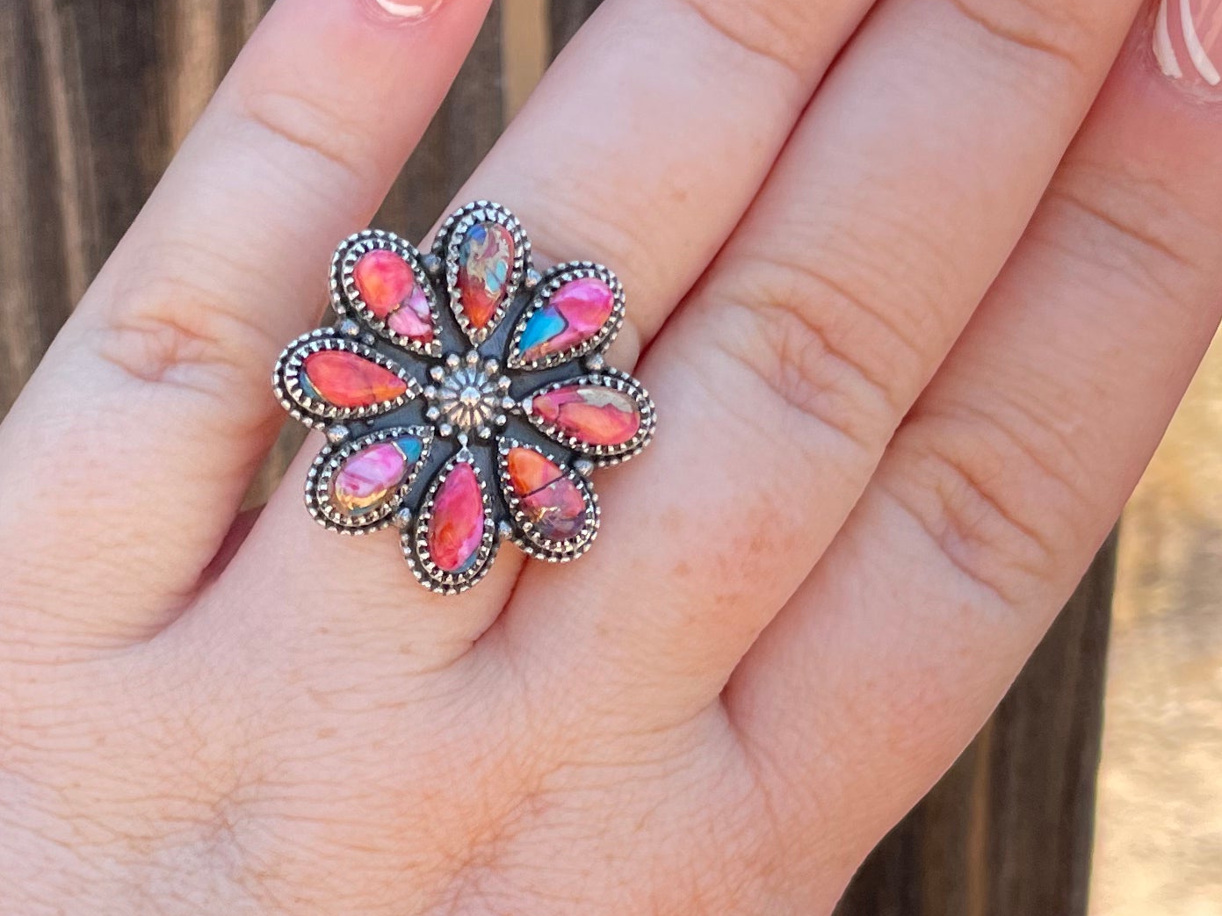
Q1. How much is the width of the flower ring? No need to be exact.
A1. 29 millimeters wide.

